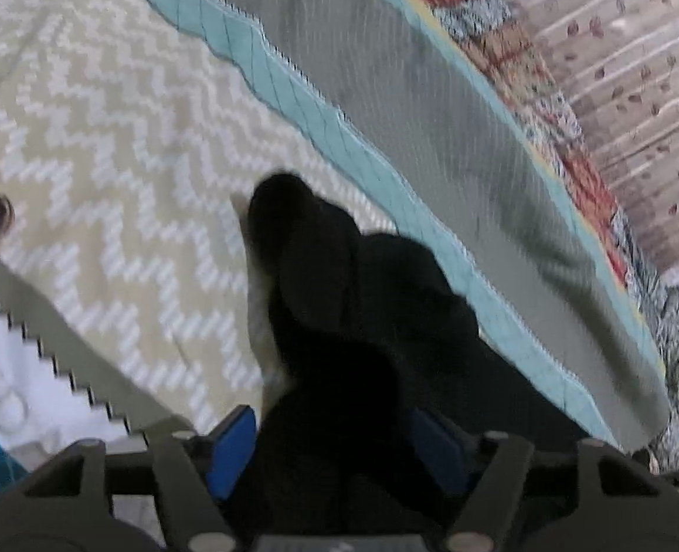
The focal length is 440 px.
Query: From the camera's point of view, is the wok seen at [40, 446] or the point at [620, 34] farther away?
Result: There isn't a wok in this view.
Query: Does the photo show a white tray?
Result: No.
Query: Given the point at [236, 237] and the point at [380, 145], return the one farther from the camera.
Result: The point at [380, 145].
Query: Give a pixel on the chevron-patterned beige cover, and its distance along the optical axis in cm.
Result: [95, 145], 21.1 cm
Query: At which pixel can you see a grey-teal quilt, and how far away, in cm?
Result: [417, 115], 53.5 cm
